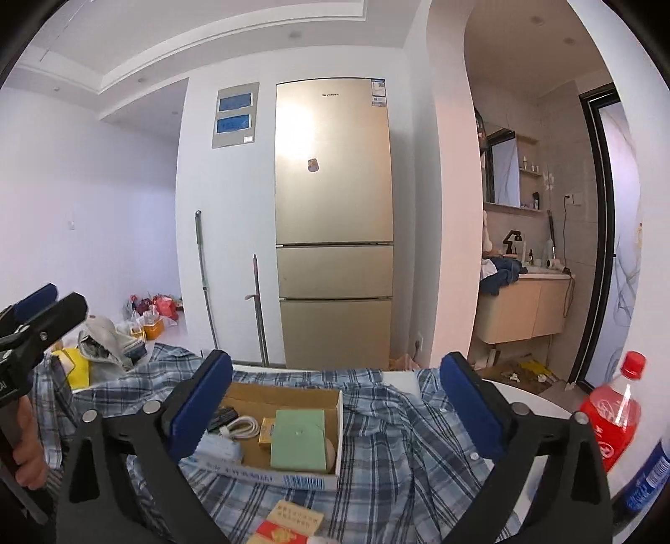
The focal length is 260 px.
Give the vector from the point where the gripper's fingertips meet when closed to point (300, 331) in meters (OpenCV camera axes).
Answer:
(-0.158, 0.209, 1.072)

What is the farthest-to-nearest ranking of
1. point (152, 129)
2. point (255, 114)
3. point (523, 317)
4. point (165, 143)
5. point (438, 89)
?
point (165, 143), point (152, 129), point (255, 114), point (523, 317), point (438, 89)

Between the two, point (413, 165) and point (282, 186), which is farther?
point (413, 165)

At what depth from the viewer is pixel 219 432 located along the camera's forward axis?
0.314m

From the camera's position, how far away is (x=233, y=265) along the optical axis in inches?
65.91

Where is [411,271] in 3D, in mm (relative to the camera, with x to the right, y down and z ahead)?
(517, -54, 1665)

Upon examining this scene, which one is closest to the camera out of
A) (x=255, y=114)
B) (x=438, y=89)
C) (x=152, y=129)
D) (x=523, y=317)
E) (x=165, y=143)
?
(x=438, y=89)

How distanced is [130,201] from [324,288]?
2.827 metres

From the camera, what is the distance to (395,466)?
276 mm

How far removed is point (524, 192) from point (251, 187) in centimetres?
198.2

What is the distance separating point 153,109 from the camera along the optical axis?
69.29 inches

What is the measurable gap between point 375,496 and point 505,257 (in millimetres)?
1406

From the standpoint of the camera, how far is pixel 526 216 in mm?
1502

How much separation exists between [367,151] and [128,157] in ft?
9.695

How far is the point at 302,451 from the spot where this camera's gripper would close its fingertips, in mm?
235

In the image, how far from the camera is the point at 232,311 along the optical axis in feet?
5.721

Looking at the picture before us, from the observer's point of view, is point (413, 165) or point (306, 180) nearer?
point (306, 180)

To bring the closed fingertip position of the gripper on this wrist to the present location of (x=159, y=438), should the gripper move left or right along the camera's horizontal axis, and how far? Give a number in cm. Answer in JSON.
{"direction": "left", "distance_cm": 5.2}

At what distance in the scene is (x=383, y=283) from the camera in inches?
44.89

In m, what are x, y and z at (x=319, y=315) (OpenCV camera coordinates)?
(-0.067, 0.165, 1.179)

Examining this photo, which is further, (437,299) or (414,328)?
(414,328)

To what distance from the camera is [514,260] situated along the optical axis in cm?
115.7

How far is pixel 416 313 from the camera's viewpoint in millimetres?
1594

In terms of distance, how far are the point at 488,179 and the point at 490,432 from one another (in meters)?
1.998

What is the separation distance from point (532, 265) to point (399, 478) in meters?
1.933

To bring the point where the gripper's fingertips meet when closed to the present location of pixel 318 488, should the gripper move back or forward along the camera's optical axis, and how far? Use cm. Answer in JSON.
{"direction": "forward", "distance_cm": 11.0}

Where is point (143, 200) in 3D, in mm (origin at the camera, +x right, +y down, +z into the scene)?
(-2399, -995, 2486)
